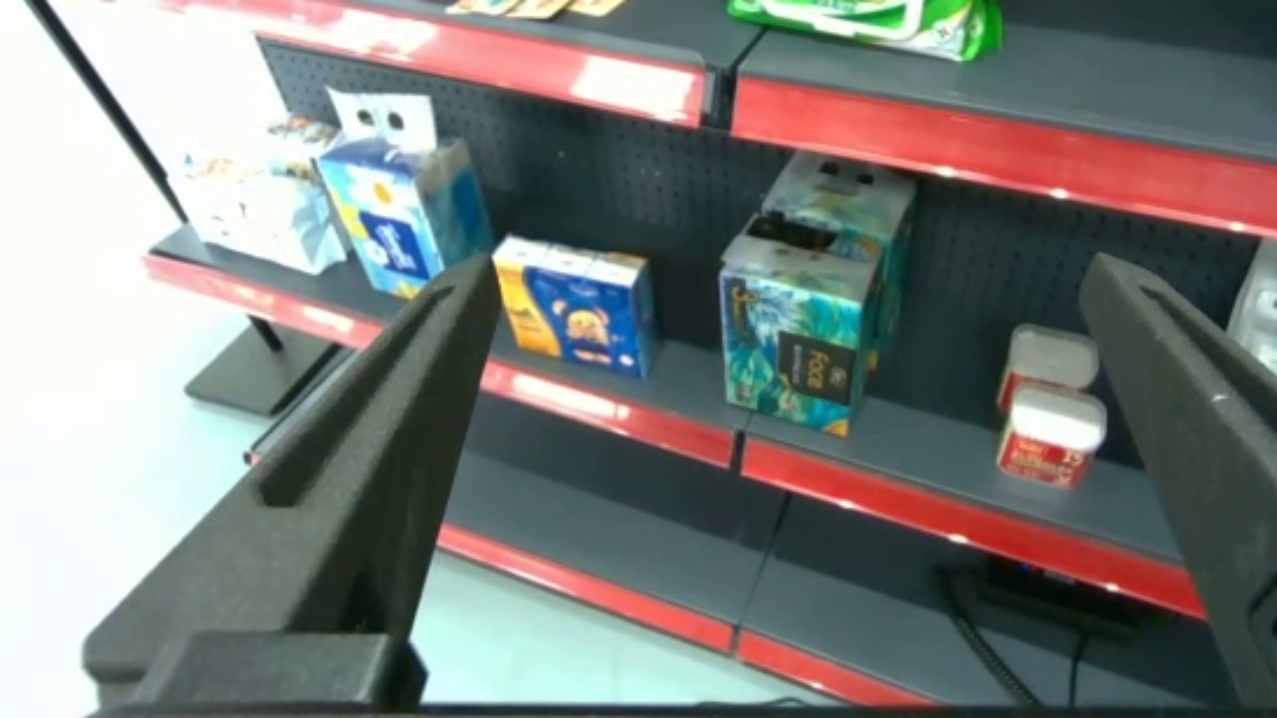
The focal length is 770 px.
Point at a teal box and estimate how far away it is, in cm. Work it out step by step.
Location: (408, 206)
Opposite edges: (348, 232), (474, 177)
Apparent span = √((474 − 348)² + (232 − 177)²) = 137 px
Real span ≈ 15.4 cm
Depth = focal length × real span / apparent span = 770 × 15.4 / 137 = 86.6 cm
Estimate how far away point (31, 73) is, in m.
1.865
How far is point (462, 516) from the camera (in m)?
1.090
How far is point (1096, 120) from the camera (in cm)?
45.1
